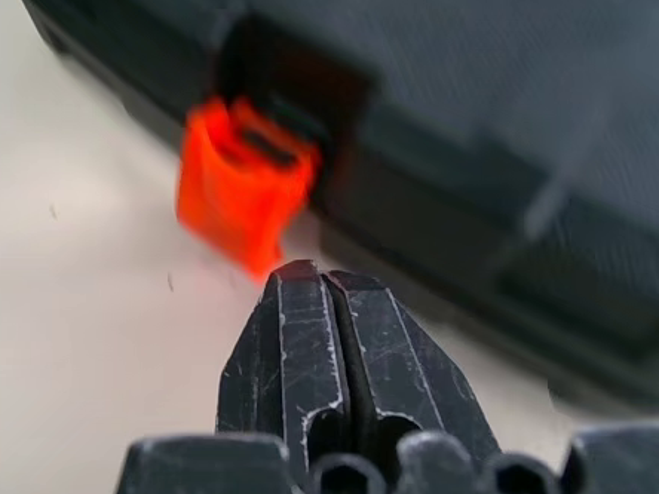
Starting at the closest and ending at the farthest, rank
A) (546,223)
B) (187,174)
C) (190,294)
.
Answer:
(546,223)
(187,174)
(190,294)

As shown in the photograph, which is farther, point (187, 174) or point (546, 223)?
point (187, 174)

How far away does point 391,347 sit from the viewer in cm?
7.0

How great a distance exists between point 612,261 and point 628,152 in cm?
2.9

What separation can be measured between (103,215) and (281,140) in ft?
0.253

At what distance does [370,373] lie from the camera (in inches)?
2.58

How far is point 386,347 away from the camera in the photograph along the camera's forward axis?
0.230 feet

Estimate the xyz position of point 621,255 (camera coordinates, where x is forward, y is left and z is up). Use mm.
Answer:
(113, -54, -2)

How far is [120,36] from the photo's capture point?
5.74 inches

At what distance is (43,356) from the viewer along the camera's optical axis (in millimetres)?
154

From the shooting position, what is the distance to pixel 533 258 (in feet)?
0.376

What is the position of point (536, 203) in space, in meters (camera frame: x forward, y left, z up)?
(0.115, -0.039, 0.008)

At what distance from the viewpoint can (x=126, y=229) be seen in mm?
176

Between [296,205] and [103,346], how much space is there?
0.235 feet

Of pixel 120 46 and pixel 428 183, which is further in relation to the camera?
pixel 120 46

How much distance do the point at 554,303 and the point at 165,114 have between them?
10.4cm

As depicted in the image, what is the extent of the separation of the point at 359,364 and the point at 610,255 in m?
0.067

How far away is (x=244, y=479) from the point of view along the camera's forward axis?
0.048m

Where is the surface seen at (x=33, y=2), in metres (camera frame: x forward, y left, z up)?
(0.167, 0.086, 0.072)

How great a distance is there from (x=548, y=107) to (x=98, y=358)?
0.128 meters

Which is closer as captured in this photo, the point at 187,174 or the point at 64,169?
the point at 187,174

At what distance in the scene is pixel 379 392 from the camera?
6.3cm

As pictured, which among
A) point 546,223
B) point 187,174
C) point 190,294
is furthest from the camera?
point 190,294
